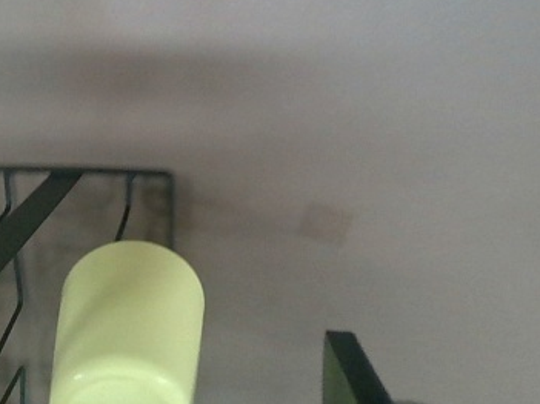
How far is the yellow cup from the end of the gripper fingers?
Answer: 6.9 cm.
